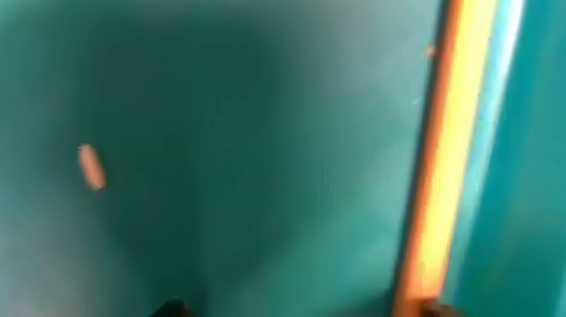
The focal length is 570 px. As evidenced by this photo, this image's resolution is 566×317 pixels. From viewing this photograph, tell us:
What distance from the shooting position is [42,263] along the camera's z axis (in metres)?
0.09

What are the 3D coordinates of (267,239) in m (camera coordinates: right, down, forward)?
(-0.002, 0.013, 0.096)

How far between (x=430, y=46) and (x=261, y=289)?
0.161ft

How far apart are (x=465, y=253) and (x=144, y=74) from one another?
0.06 meters

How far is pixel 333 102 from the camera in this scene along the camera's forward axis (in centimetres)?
9.1

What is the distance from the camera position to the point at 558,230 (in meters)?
0.09

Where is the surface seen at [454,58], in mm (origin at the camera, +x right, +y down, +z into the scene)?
(28, -16, 90)

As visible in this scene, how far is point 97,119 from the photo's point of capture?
0.09 m

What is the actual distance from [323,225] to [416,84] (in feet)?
0.09

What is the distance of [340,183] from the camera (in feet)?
0.31

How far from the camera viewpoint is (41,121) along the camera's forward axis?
0.09 metres

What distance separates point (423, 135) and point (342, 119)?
14mm

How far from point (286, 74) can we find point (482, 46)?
0.03m

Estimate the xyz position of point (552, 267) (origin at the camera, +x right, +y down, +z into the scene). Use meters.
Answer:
(0.043, 0.017, 0.090)

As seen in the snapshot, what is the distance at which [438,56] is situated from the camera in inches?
3.58

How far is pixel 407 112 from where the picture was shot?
0.304 ft

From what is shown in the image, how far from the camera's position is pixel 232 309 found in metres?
0.10
